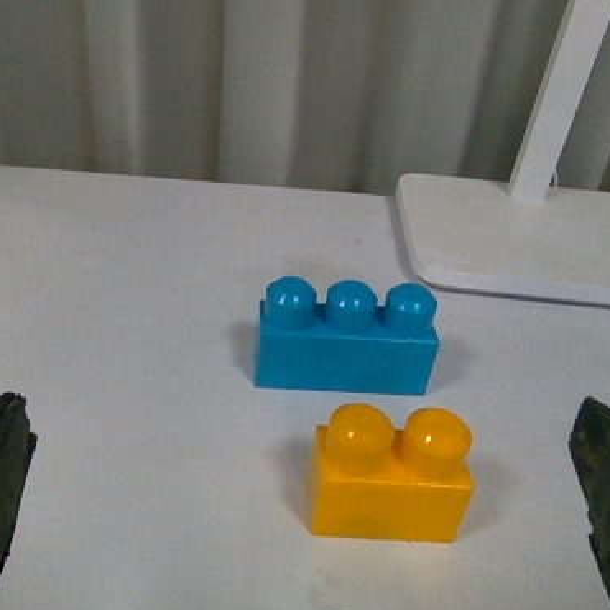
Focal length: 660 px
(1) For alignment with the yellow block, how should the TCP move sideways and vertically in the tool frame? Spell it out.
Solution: five centimetres right, fourteen centimetres down
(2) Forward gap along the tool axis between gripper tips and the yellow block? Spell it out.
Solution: twelve centimetres
